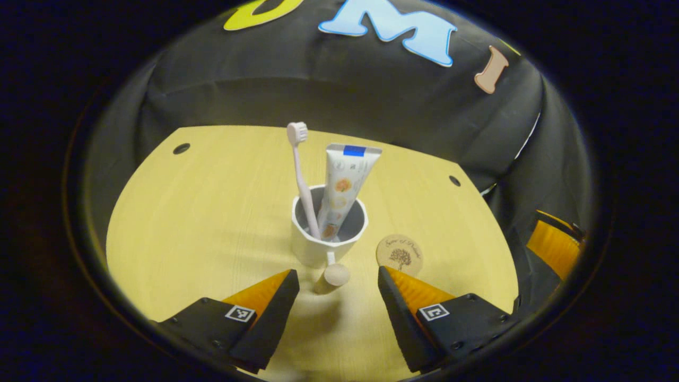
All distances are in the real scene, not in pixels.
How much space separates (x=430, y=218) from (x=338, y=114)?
39.9cm

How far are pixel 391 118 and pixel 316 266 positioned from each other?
0.480 m

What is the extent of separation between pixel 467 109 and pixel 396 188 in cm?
44.4

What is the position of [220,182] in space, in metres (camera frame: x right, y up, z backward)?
(-0.236, 0.031, -0.280)

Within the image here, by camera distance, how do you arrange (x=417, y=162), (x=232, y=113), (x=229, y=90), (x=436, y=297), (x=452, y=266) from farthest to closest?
(x=417, y=162)
(x=232, y=113)
(x=229, y=90)
(x=452, y=266)
(x=436, y=297)

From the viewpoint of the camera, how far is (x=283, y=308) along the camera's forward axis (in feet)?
0.294

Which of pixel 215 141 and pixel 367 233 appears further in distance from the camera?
pixel 215 141

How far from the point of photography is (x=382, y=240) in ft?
0.929

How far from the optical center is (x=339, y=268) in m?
0.129

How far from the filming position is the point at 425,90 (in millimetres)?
356

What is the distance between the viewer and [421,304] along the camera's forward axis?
0.075 m

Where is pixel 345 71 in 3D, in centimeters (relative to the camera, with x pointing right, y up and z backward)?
(1.6, 36.5, -32.4)

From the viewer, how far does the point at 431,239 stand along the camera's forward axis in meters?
0.310

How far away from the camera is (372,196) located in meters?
0.355

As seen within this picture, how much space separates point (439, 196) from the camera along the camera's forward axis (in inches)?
16.62

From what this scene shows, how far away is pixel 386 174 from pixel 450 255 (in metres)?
0.275

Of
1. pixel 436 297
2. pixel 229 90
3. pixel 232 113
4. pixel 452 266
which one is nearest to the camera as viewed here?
pixel 436 297

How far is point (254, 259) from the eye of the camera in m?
0.207

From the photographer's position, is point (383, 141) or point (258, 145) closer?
point (258, 145)

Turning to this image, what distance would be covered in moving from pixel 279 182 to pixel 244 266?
191mm

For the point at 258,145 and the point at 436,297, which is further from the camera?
the point at 258,145

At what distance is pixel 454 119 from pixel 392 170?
0.330m

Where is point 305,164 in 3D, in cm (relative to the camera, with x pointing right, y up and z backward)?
(-7.5, 8.2, -37.6)
